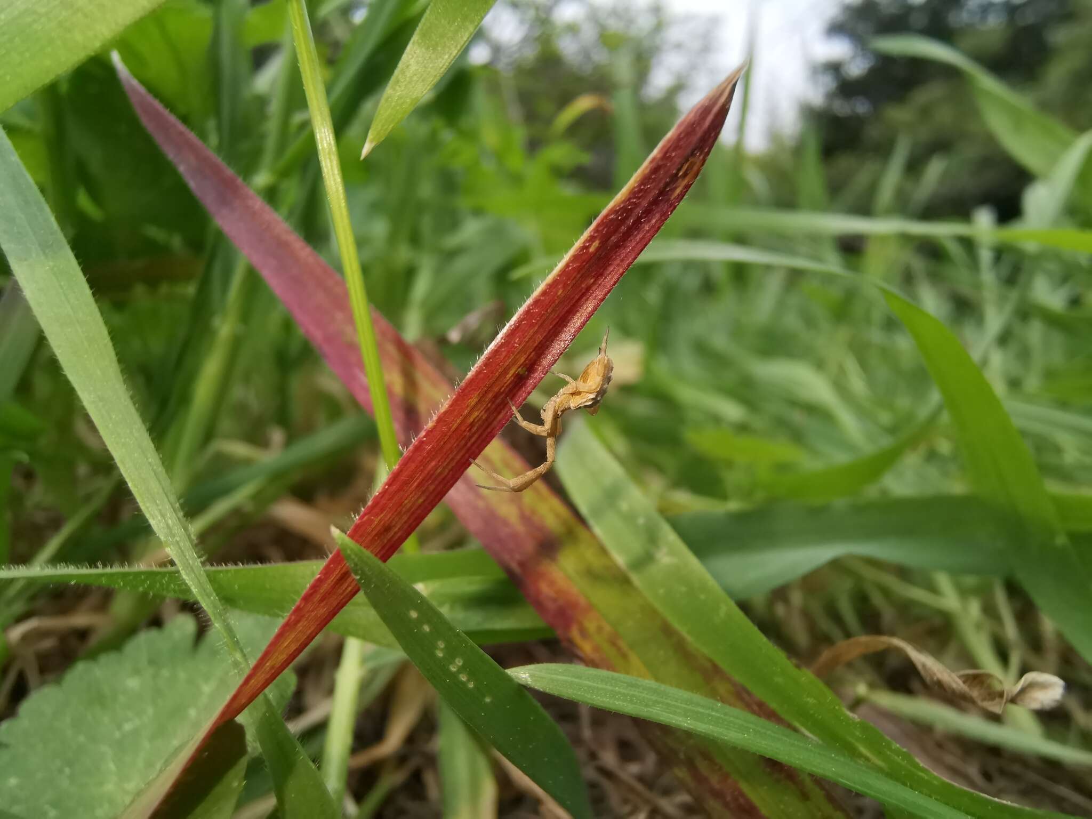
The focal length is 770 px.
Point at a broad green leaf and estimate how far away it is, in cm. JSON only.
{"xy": [845, 532], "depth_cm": 9.7}
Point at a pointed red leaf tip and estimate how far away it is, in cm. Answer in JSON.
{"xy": [491, 370], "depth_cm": 6.0}
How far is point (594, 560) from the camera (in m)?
0.083
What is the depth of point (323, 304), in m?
0.085
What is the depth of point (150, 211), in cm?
11.3
